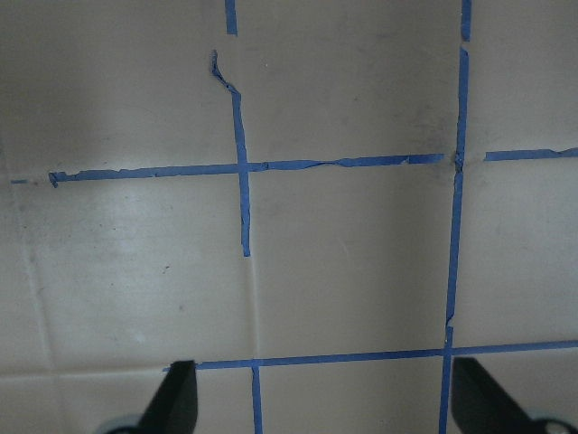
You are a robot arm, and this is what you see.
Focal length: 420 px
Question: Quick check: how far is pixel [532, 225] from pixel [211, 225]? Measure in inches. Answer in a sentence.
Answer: It comes to 14.6 in.

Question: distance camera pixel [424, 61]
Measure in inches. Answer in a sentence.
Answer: That's 17.2 in.

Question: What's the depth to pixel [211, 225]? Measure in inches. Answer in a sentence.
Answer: I'd say 18.5 in.

